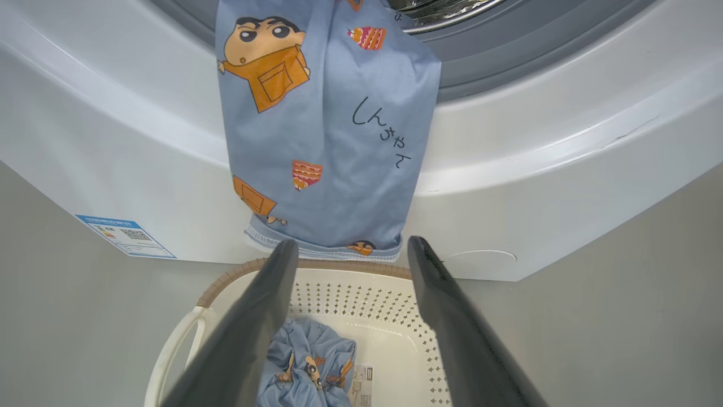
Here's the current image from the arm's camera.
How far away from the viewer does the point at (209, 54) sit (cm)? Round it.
about 15 cm
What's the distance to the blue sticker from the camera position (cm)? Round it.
about 30 cm
